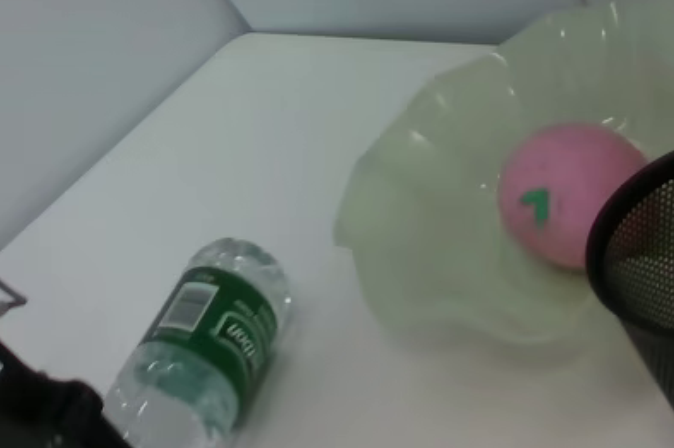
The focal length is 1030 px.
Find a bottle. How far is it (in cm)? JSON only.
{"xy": [178, 397], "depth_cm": 47.4}
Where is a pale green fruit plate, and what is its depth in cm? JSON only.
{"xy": [662, 69], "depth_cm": 50.7}
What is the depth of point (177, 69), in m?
0.964
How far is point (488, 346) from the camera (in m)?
0.472
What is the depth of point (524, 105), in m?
0.554
